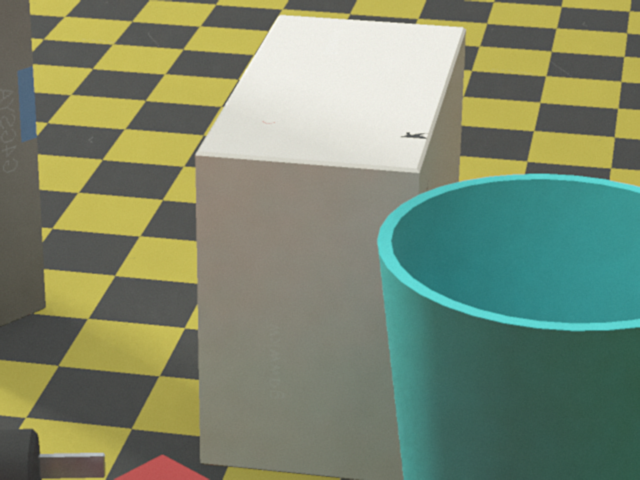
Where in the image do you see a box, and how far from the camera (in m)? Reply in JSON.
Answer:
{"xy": [313, 237], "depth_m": 0.489}

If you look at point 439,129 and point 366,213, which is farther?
point 439,129

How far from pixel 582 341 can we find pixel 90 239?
289mm

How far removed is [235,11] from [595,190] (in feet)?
1.413

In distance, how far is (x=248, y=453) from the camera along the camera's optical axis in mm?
519

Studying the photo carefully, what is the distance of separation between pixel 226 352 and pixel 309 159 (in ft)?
0.195

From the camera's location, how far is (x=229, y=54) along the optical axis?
816 millimetres

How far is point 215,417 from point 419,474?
96 millimetres

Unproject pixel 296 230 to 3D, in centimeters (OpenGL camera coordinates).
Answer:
(-0.6, 0.2, -48.9)

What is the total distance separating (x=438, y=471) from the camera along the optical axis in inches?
16.76

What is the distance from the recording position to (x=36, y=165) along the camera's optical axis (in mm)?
583

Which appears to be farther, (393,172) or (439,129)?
(439,129)

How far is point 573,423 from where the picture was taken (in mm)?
404

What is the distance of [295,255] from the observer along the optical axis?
492 millimetres

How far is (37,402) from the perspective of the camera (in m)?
0.552

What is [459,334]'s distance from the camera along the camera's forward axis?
0.401 meters

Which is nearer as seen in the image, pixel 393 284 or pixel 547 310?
pixel 393 284

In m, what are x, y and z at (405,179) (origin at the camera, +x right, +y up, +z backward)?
(0.021, 0.015, -0.478)
